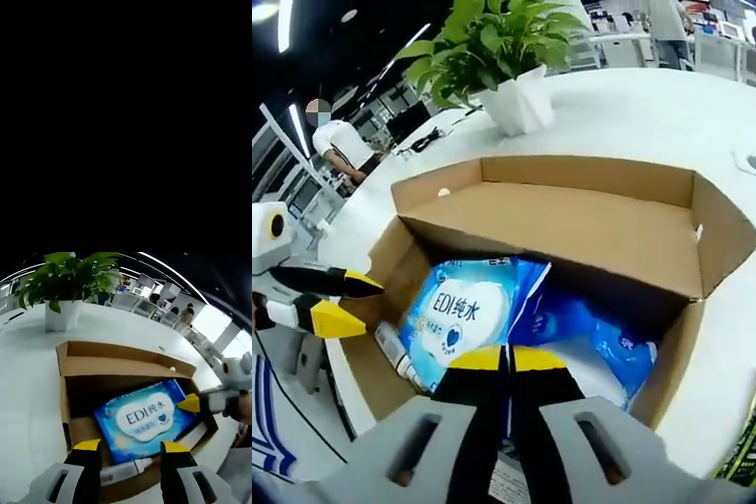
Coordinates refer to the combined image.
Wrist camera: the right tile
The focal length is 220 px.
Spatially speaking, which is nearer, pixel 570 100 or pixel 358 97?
pixel 570 100

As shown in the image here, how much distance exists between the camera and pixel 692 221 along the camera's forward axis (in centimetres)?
13.6

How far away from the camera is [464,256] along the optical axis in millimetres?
204

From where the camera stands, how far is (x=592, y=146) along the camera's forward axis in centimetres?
30.3

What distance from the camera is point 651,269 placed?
93 mm

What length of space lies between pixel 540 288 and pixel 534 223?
0.06m

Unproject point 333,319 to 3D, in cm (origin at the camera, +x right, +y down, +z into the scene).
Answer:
(-13.2, 5.3, 12.8)

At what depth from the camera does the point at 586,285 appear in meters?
0.12

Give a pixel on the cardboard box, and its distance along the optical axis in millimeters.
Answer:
(590, 226), 148 millimeters

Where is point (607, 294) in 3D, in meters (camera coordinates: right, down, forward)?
(0.057, 0.024, 0.111)

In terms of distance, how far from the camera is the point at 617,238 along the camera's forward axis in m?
0.13

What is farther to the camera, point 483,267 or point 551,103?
point 551,103

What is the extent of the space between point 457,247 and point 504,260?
6.1cm

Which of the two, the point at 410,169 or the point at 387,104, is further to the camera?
the point at 387,104

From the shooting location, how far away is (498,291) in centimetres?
14.8

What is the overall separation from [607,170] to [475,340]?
208mm

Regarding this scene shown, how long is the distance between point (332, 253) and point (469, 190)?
0.72m

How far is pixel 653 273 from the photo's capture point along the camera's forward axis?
9.0cm
